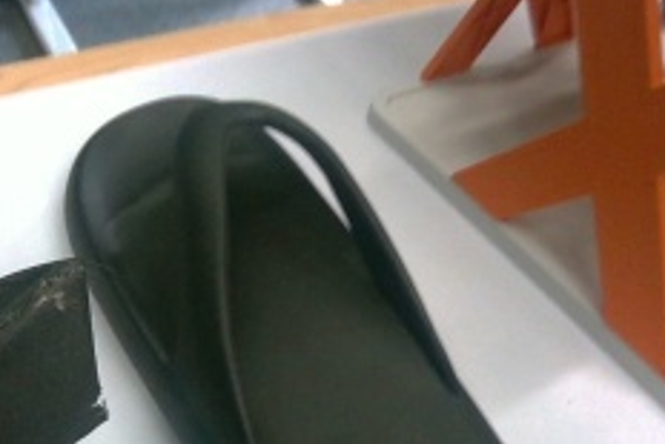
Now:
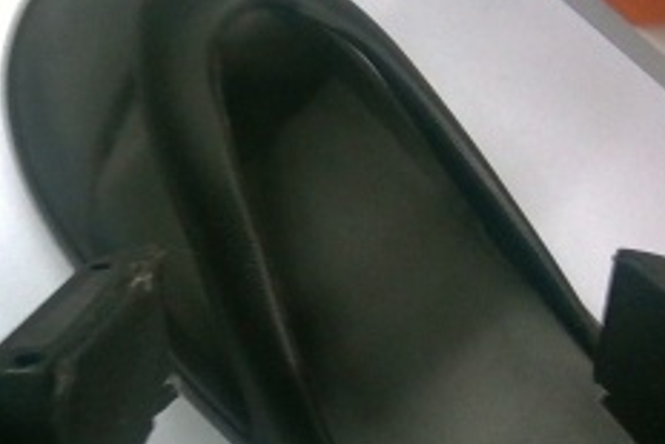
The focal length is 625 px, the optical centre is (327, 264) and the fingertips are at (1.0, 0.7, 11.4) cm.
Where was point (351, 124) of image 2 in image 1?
[303, 224]
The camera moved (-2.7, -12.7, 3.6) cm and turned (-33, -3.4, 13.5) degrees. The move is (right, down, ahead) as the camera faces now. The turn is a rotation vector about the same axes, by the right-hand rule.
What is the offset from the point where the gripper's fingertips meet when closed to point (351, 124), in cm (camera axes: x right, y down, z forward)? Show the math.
Match in image 1: (303, 224)
Lens distortion: small
Without the rotation = (303, 224) rotated by (33, 3.4, -13.5) degrees = (279, -192)
Shift in y = -192 − 124 = -316 px
Pixels from centre = -192 − 264 = -456 px
Depth = (focal length × move down − pixels from centre × move ahead) ÷ shift = (625 × (-12.7) − (-456) × 3.6) ÷ (-316) = (-7937.5 − (-1641.6)) ÷ (-316) = -6295.9 ÷ (-316) = 19.9 cm
Right of the camera = (x − centre x) × depth ÷ focal length = (351 − 327) × 19.9 ÷ 625 = 0.8 cm
Down from the camera = (y − centre y) × depth ÷ focal length = (124 − 264) × 19.9 ÷ 625 = -4.5 cm
Offset = (right, down, depth) − fingertips = (0.8, -4.5, 19.9) − (1.0, 0.7, 11.4) = (-0.2, -5.2, 8.5) cm
Between the fingers? no
